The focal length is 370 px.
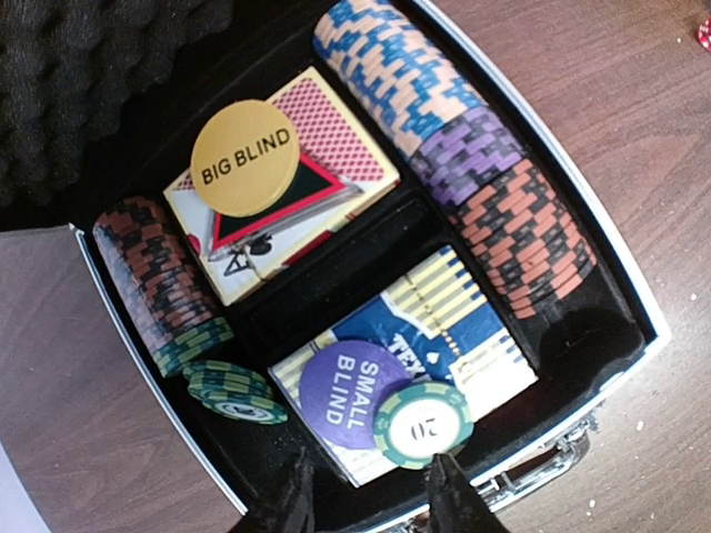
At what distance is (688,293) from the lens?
0.143 m

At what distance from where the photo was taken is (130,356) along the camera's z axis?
0.194 meters

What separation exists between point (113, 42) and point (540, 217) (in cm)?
16.4

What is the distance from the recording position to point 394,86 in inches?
4.77

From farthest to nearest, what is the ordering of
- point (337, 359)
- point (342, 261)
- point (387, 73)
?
point (342, 261)
point (337, 359)
point (387, 73)

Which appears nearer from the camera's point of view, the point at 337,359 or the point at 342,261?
the point at 337,359

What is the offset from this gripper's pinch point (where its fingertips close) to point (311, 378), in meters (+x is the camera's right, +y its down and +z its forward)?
(-0.023, -0.013, 0.052)

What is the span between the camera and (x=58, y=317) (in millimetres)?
205

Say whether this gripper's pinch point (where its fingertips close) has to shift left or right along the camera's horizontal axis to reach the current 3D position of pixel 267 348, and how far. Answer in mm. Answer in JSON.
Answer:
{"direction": "left", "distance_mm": 48}

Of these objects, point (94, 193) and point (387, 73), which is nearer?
point (387, 73)

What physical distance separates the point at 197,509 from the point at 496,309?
215mm

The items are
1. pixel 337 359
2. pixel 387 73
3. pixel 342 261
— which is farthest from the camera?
pixel 342 261

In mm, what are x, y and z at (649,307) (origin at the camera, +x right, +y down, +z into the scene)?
(112, 12, 119)

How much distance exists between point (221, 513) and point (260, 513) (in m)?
0.174

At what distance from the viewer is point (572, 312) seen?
0.149 metres

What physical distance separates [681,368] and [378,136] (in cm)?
19.2

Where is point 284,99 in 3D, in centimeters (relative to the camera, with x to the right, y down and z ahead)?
(-3.4, -7.6, 14.6)

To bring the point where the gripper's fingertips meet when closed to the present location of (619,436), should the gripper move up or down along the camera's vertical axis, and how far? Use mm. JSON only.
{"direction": "down", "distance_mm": 30}

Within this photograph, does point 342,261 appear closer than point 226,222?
No

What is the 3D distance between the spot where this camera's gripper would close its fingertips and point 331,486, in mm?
81

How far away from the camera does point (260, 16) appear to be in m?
0.128

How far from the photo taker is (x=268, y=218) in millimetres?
138

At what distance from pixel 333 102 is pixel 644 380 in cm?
19.8

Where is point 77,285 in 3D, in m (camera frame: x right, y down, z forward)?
(-0.193, 0.006, 0.200)

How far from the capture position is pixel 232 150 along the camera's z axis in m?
0.135

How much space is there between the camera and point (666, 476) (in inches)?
5.74

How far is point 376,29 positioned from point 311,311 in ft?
0.400
